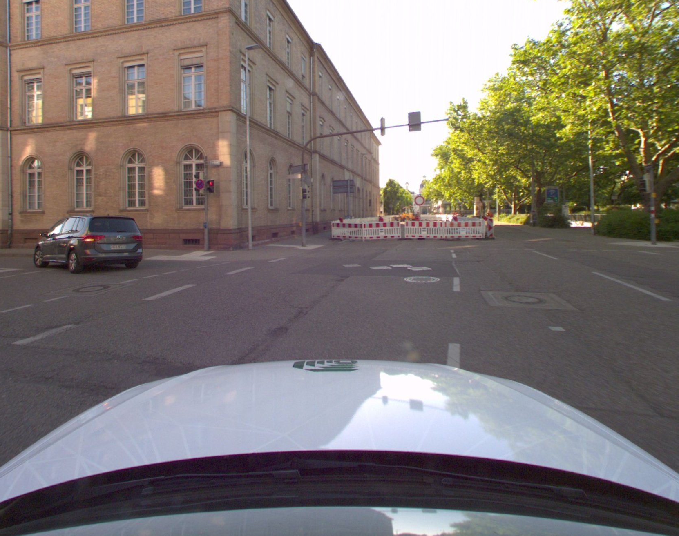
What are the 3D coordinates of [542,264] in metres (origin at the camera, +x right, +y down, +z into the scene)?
(5.45, -0.15, 11.10)

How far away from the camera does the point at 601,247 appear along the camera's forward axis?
16.6 m

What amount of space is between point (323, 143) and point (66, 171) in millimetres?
17867

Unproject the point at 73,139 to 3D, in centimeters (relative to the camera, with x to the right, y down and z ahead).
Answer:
(-1270, -602, 1758)

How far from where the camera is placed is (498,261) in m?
11.8

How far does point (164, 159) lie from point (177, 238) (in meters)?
3.54

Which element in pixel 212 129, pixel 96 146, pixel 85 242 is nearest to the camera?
pixel 85 242

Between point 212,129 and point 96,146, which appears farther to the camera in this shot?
point 96,146

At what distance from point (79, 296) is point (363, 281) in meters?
5.68

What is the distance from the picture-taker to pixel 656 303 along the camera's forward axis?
6.56m

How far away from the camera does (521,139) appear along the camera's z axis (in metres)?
32.4

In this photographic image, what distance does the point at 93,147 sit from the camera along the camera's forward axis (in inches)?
685

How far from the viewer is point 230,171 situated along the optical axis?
1609 centimetres

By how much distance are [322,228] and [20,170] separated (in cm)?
1849

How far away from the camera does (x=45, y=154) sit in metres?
18.0

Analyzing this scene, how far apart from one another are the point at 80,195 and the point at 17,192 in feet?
11.9

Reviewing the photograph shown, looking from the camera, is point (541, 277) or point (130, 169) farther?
point (130, 169)

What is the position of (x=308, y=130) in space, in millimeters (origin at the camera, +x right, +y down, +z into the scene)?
(-2263, -9590, 26824)

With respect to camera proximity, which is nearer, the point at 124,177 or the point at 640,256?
the point at 640,256

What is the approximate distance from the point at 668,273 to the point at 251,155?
15.6 meters

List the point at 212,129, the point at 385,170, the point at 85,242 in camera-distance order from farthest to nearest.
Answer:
the point at 385,170
the point at 212,129
the point at 85,242

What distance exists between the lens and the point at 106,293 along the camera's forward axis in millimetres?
7714

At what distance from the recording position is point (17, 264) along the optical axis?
1345 cm
